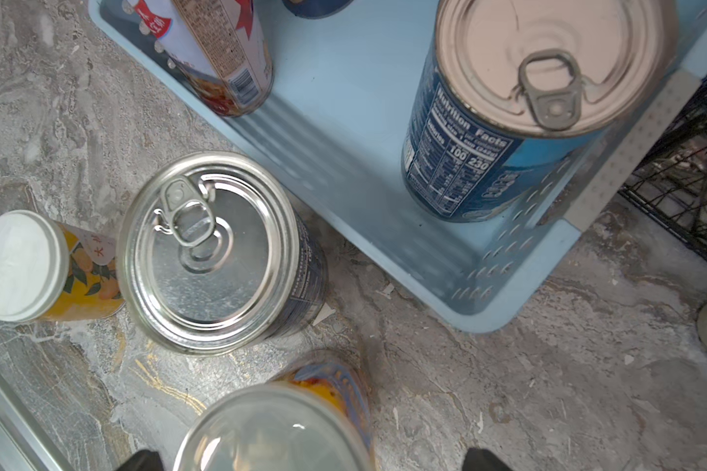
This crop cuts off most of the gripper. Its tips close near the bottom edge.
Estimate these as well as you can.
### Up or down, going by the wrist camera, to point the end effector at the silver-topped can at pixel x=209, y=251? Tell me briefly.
Up, in its own frame.

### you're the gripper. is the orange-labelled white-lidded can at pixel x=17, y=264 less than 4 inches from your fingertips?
no

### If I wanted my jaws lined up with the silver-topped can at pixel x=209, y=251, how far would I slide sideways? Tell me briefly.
About 2.0 inches to the left.

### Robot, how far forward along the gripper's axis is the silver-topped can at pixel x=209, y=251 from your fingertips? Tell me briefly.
About 3.0 inches, forward only.

